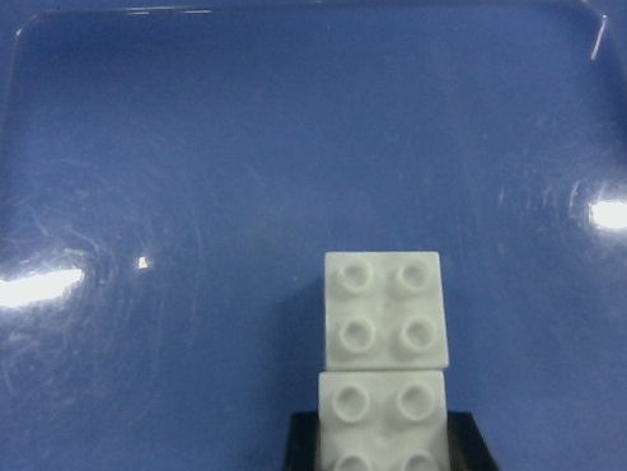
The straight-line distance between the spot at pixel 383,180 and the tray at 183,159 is 7 centimeters.
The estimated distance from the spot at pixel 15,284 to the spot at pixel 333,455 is 11 centimeters.
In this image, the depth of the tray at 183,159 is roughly 20 centimeters.
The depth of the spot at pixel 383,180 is 19 centimeters.
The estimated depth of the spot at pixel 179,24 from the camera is 22 centimeters.
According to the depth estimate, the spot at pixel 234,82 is 21 centimeters from the camera.
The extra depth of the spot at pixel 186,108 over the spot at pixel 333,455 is 6 centimeters.
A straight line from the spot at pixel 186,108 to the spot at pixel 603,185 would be 14 centimeters long.
